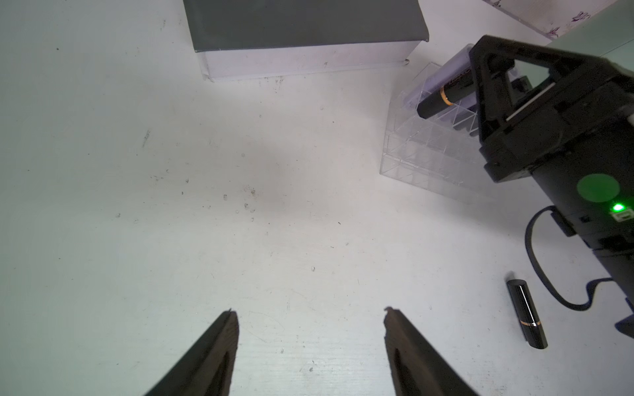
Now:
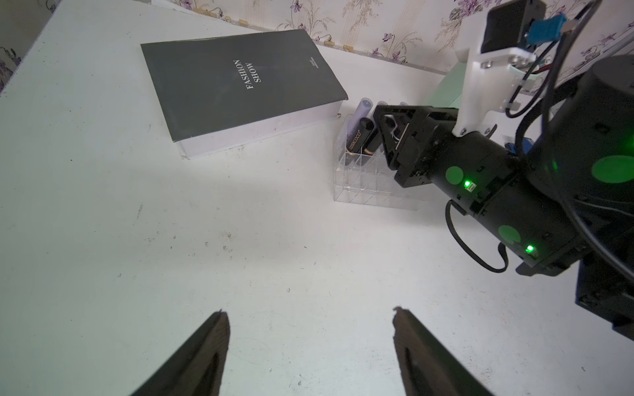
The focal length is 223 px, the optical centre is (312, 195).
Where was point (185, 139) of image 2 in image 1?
[211, 52]
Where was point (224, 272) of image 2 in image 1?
[242, 235]
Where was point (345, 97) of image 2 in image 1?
[425, 37]
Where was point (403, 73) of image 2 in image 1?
[494, 20]
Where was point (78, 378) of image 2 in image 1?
[68, 324]
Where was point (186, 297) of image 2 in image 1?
[196, 256]
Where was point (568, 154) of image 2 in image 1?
moved
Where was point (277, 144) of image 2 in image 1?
[325, 84]
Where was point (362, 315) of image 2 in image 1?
hidden
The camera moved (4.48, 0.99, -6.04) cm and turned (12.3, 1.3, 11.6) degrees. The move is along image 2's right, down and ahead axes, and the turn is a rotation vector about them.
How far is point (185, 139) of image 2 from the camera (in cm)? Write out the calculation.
Same point in image 1: (211, 52)
Lens distortion: small, but non-square pixels can throw off triangulation
Depth ≈ 27.7 cm
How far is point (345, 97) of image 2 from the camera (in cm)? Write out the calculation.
Same point in image 1: (425, 37)
Lens distortion: small, but non-square pixels can throw off triangulation
Depth ≈ 37.0 cm
